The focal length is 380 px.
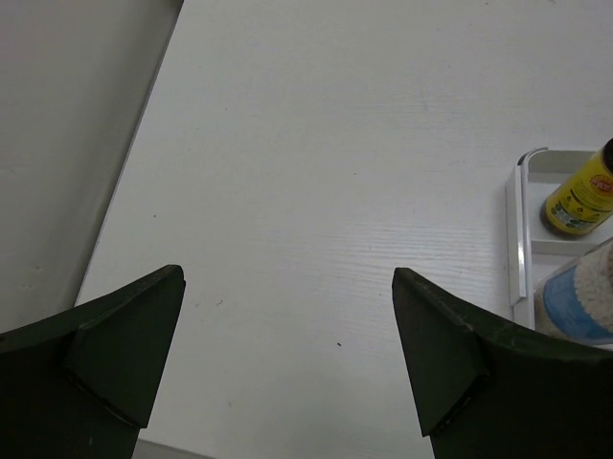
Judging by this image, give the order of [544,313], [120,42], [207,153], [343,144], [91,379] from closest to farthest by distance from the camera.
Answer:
[91,379], [544,313], [343,144], [207,153], [120,42]

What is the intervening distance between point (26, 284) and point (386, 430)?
1.375ft

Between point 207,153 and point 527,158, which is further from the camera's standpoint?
point 207,153

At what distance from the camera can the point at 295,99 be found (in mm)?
463

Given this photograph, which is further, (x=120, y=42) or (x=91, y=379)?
(x=120, y=42)

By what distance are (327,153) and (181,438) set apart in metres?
0.33

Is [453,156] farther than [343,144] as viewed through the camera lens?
No

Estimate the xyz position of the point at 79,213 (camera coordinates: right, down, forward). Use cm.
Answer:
(-28.9, -2.6, 49.2)

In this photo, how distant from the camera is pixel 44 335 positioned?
0.08 meters

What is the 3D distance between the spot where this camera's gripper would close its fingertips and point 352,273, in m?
0.23

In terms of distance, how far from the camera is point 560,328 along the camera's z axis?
10.35 inches

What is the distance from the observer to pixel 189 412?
14.09 inches

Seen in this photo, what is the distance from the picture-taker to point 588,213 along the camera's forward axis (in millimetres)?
279

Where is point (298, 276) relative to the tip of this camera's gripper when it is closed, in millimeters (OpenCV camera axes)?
(4, 27, 230)

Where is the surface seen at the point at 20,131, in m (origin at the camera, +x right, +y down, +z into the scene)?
(-0.309, -0.113, 0.412)

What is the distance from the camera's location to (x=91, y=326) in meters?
0.09

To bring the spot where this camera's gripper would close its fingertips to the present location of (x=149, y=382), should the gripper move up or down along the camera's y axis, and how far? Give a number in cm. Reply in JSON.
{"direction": "down", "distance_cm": 3.1}

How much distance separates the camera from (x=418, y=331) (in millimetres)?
117

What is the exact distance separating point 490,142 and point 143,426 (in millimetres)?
393

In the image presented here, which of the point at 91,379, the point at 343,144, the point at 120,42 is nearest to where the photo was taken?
the point at 91,379

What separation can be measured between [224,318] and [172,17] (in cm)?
53.6

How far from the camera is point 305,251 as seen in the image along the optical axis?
1.272 ft

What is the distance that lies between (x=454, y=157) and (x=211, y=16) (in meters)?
0.42

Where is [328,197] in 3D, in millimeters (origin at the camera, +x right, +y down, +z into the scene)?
(31, -38, 403)

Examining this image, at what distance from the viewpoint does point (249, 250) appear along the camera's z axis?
40.3cm

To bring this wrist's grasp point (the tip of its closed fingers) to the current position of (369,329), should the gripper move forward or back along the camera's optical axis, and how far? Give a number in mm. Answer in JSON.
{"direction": "forward", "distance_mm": 196}

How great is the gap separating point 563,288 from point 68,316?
0.900 feet
